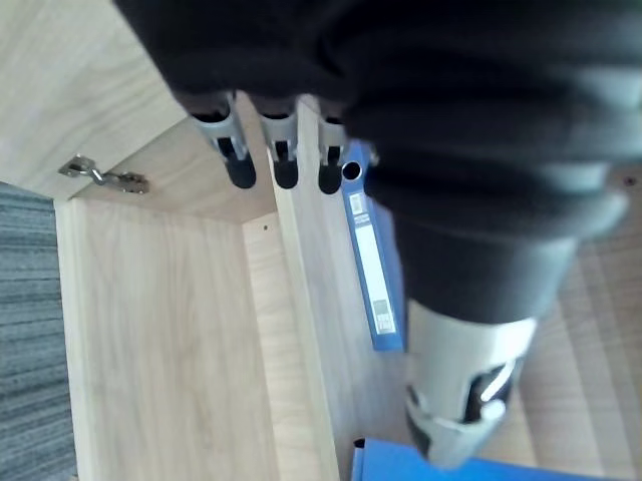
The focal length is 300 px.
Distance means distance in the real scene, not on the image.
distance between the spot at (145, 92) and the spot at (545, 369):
61.4 centimetres
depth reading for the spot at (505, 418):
47.2 centimetres
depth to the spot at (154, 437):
48.1 centimetres
